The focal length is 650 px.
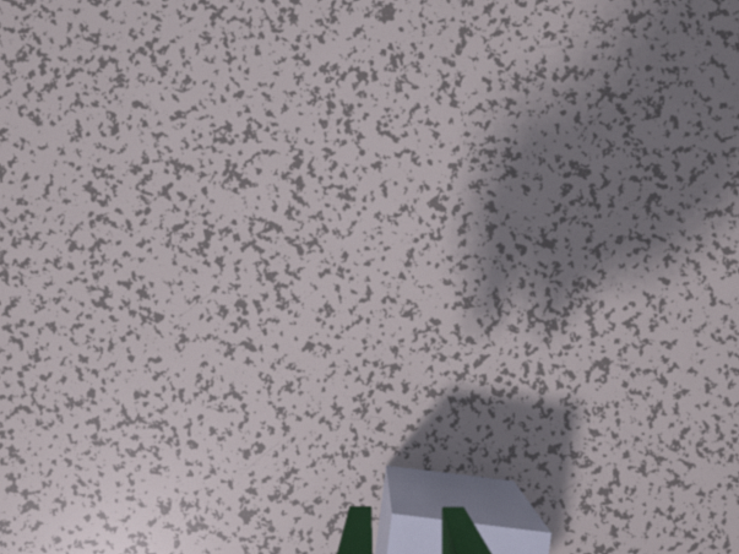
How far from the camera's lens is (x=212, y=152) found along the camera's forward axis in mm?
235

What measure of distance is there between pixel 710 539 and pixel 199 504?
0.187 metres

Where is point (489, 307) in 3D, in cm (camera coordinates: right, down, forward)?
(4.4, 1.1, 23.7)

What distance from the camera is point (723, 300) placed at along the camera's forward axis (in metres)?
0.238

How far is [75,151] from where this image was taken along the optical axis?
0.771 feet

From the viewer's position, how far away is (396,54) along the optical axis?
0.774 feet

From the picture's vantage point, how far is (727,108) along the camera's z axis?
238mm

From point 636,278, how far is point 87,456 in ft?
0.690

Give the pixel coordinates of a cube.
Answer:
(423, 520)

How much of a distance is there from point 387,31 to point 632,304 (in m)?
0.134

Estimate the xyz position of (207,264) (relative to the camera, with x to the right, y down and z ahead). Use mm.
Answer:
(-59, -5, 236)

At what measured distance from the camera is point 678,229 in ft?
0.780

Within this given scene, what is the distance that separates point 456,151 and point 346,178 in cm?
4.1

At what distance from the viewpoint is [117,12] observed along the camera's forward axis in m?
0.235

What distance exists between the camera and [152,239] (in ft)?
0.773
